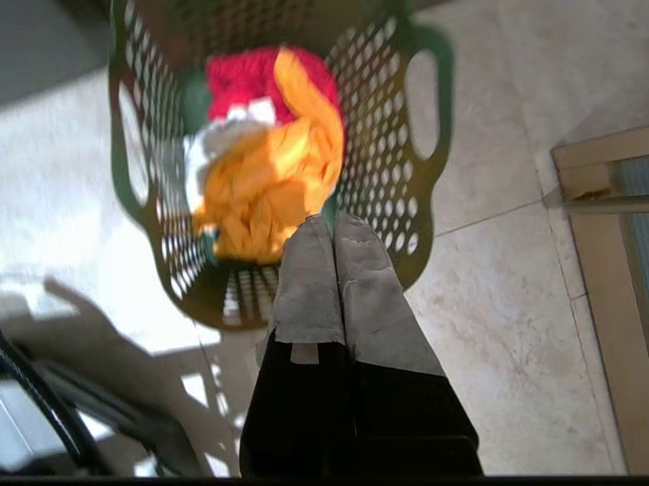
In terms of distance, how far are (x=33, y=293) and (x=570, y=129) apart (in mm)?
994

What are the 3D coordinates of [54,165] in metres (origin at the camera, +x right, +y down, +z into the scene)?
(-0.433, -0.124, 0.669)

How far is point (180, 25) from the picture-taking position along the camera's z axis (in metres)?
0.526

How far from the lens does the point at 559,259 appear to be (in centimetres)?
85.7

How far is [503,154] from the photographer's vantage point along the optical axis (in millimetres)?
830

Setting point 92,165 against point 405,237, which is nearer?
point 405,237

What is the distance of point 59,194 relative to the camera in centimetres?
67.1

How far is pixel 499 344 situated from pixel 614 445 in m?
0.321

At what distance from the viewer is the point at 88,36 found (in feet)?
1.993

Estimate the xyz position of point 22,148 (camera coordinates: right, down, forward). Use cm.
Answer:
(-47.9, -15.0, 65.8)

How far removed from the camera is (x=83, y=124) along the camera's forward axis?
67.8 centimetres

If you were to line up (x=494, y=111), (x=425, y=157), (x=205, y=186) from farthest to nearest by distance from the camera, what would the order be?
(x=494, y=111) → (x=205, y=186) → (x=425, y=157)

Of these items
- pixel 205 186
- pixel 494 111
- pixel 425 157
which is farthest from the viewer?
pixel 494 111

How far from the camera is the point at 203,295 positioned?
478 millimetres

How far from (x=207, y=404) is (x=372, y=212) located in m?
0.426

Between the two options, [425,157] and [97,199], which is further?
[97,199]

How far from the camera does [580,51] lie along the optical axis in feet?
2.825

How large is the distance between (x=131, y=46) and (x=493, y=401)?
82.2 centimetres

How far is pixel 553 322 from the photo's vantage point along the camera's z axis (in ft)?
2.810

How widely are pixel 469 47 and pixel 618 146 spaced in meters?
0.301

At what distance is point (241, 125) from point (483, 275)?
1.704 feet

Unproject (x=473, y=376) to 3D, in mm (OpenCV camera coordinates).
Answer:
(274, 247, 826)

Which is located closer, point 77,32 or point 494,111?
point 77,32
